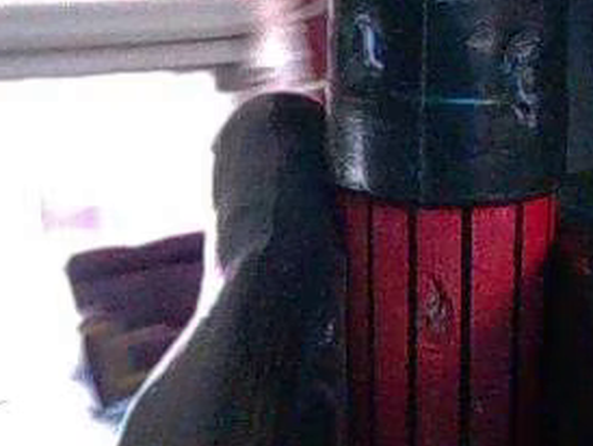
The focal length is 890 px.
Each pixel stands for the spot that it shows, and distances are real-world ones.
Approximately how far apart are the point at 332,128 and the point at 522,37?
0.02m

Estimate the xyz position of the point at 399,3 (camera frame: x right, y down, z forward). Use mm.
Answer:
(9, -18, 72)

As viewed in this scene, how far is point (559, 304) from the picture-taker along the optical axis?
78 mm

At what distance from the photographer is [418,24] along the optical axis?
0.07m

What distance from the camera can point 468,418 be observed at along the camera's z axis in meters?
0.08

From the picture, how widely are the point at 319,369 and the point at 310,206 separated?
0.02 meters

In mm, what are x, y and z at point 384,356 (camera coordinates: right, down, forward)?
(8, 12, 82)

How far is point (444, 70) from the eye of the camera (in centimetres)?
7.3

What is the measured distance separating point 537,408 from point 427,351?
12mm

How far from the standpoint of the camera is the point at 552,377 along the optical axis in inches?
3.16

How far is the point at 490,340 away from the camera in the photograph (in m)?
0.08

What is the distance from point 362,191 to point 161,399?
1.00 inches

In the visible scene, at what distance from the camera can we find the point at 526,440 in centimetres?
8.3

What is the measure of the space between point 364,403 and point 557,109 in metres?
0.03

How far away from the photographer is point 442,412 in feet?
0.27

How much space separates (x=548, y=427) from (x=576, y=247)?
0.02 m

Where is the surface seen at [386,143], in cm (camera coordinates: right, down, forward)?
(0.8, -0.7, 7.7)

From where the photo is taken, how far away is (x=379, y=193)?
78 mm
